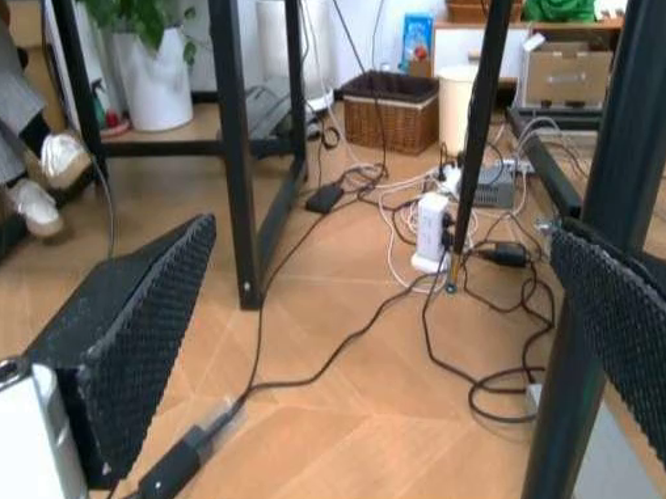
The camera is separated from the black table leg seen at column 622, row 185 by 29 cm.
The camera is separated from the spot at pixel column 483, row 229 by 135 cm.
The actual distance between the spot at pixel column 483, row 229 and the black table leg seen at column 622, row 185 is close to 110 cm.
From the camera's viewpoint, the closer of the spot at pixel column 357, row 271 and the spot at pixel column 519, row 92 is the spot at pixel column 357, row 271.
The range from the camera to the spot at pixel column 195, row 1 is 231 cm.
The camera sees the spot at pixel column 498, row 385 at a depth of 88 cm.
